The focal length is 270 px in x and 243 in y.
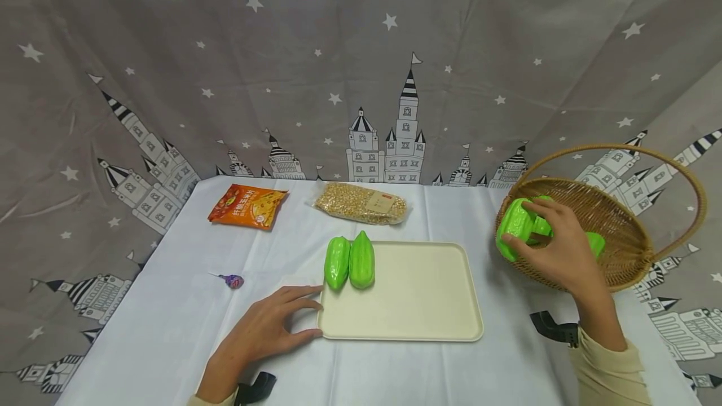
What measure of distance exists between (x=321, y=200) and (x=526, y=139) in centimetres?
48.7

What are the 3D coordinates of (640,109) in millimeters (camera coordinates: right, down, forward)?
(491, -192, 500)

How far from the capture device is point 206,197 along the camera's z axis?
674mm

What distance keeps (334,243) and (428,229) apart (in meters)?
0.229

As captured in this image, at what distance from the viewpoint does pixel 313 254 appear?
58.7 centimetres

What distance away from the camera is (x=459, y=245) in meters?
0.610

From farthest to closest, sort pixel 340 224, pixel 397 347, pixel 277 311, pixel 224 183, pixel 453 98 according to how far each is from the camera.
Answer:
pixel 224 183
pixel 340 224
pixel 453 98
pixel 397 347
pixel 277 311

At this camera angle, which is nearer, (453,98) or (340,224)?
(453,98)

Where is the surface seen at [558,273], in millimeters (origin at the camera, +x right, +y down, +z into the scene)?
(250, 106, 366)

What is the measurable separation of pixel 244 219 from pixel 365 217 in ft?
0.901

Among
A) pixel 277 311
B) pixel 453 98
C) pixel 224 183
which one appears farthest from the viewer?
pixel 224 183

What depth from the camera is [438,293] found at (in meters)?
0.536

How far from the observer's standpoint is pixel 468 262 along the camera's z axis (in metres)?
0.581

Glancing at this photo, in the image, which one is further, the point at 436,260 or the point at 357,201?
the point at 357,201

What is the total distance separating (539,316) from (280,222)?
1.748ft

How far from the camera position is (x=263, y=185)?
70.7 centimetres

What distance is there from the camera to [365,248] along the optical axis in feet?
1.789

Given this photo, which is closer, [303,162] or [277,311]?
[277,311]

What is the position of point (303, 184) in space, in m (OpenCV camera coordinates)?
(-0.179, -0.054, 0.704)

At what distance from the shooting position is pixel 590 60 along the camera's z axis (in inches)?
16.85

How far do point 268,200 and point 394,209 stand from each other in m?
0.299

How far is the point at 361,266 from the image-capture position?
51.9 cm

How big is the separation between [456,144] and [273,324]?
549 mm
